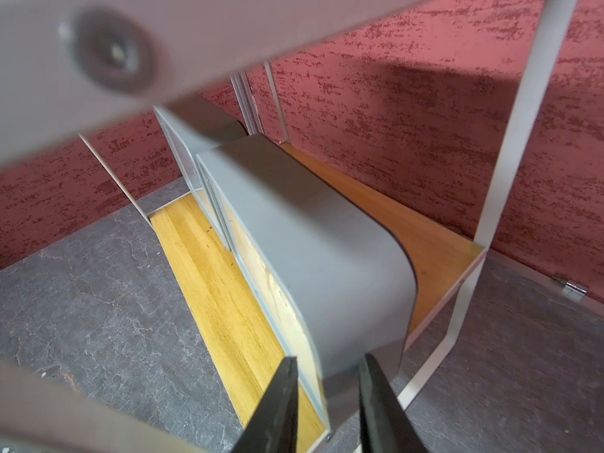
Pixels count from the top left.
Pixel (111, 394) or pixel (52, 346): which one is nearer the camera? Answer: Weighing pixel (111, 394) against pixel (52, 346) for camera distance, the nearer is pixel (111, 394).
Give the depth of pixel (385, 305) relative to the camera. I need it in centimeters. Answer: The distance from the camera to pixel (385, 305) comes out to 8.4 cm.
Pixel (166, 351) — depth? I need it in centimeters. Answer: Pixel (166, 351) is at a depth of 38.1 cm.
